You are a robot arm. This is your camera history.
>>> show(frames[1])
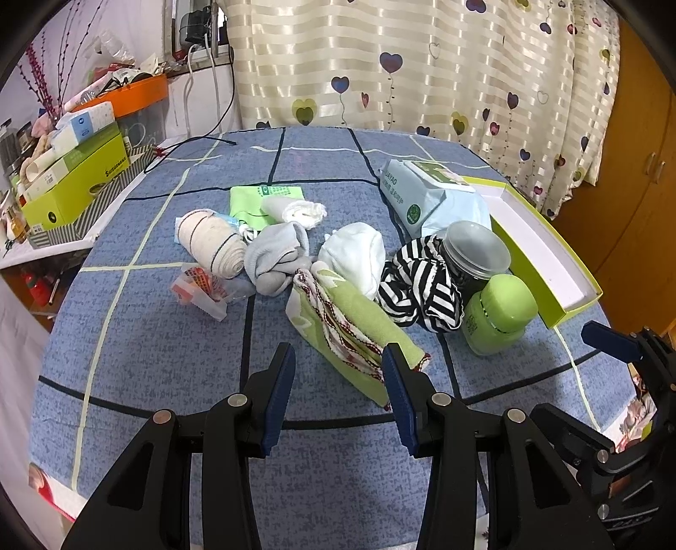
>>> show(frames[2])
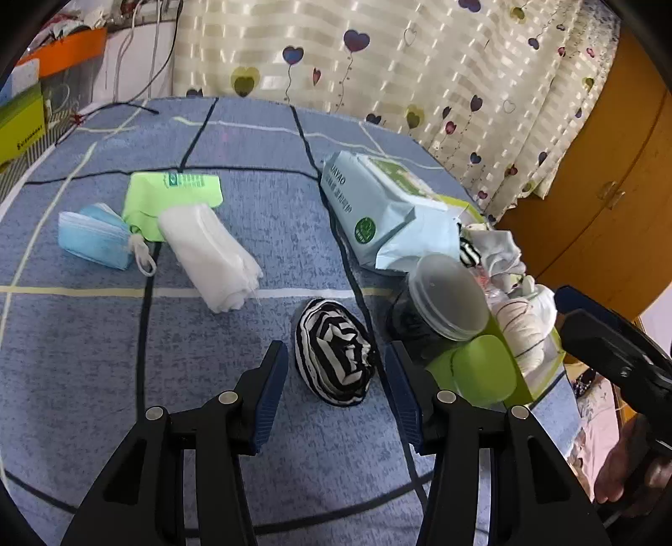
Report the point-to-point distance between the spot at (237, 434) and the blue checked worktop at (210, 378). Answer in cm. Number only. 8.6
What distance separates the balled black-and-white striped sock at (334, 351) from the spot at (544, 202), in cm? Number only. 111.6
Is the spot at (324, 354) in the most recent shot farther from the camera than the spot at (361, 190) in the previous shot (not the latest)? nope
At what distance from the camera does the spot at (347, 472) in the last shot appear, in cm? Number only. 12.6
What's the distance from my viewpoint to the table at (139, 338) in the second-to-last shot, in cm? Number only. 18.4
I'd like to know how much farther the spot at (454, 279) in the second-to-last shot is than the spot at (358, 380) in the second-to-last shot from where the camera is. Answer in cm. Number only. 5.1
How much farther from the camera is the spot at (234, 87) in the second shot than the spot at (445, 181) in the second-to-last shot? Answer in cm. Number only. 14.7
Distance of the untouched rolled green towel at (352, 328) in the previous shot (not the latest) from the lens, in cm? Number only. 16.1
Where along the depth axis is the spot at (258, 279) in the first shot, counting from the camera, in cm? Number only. 19.9
